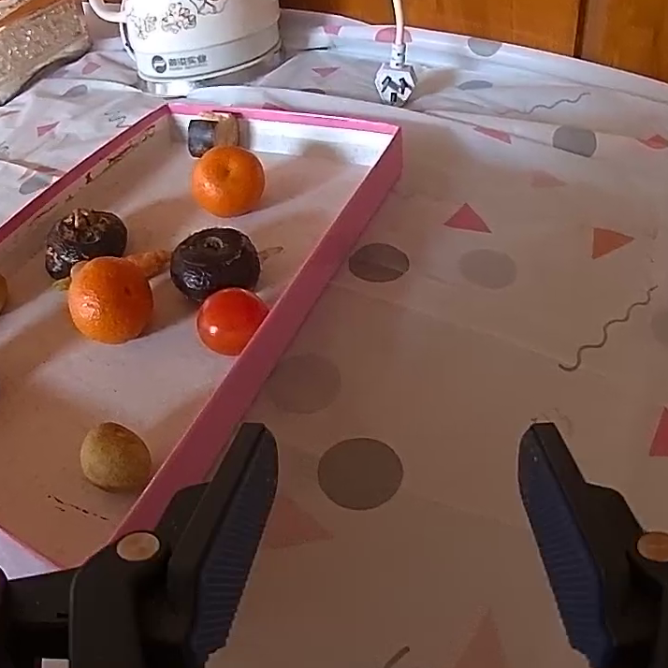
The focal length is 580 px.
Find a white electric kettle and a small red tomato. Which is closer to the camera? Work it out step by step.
White electric kettle: pixel (198, 15), depth ≈ 43.7 cm
Small red tomato: pixel (229, 314), depth ≈ 22.6 cm
Depths: 22.6 < 43.7
Answer: small red tomato
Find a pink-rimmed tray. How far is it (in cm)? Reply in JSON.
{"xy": [11, 462], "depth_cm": 18.9}
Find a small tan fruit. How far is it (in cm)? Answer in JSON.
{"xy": [115, 457], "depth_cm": 17.3}
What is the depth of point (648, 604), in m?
0.065
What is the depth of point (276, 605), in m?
0.160
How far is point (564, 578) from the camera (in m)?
0.080
